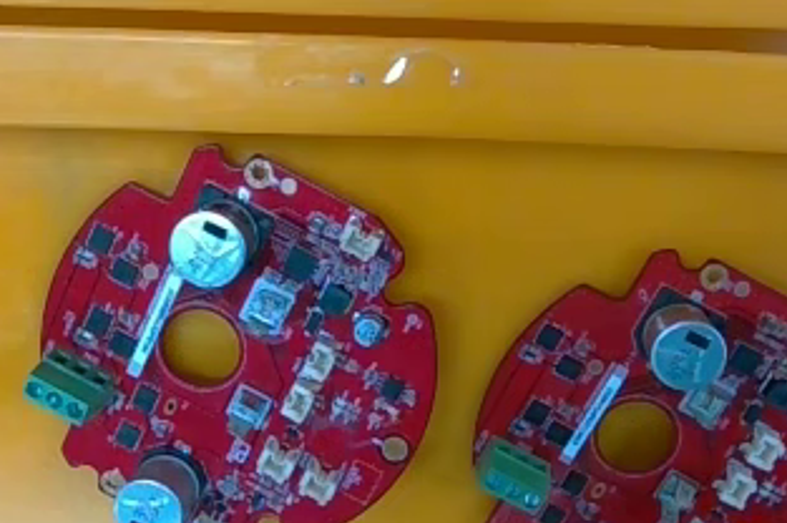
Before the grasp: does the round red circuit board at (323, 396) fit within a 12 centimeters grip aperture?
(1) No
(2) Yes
2

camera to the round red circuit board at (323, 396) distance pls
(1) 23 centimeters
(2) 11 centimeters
1

